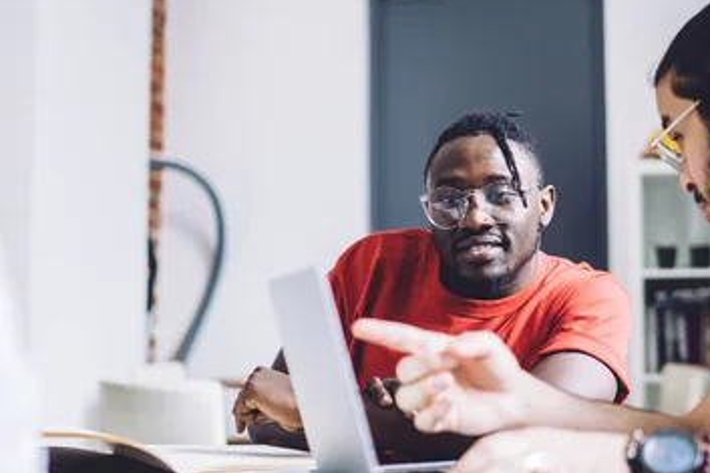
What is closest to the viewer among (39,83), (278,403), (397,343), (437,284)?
(397,343)

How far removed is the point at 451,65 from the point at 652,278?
1390 millimetres

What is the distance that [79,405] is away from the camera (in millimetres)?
3672

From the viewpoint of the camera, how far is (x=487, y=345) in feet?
3.71

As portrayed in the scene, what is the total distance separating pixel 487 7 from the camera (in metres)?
4.73

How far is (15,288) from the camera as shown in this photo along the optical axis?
3.33m

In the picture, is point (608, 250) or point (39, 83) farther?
point (608, 250)

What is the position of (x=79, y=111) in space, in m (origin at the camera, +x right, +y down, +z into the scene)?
(-0.91, -0.41, 3.64)

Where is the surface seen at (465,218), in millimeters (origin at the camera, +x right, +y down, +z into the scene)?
(210, -34, 2017)

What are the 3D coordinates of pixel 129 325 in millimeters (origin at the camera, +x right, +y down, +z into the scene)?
(-835, 330, 4060)

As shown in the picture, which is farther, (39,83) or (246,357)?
(246,357)

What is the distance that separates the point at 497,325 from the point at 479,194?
10.0 inches

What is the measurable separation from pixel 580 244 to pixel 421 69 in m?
1.07

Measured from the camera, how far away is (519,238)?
2.04 meters

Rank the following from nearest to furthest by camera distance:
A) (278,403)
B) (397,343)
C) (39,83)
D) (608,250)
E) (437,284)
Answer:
(397,343) → (278,403) → (437,284) → (39,83) → (608,250)

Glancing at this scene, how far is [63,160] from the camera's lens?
11.6 feet

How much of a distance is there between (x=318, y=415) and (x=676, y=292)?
3157mm

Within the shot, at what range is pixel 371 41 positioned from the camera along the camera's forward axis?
4852 mm

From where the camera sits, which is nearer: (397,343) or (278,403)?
(397,343)

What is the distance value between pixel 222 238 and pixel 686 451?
12.9ft

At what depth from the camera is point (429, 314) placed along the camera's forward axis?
2070mm

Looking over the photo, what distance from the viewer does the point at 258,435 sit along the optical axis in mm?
1961

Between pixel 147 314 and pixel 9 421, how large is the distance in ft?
13.6
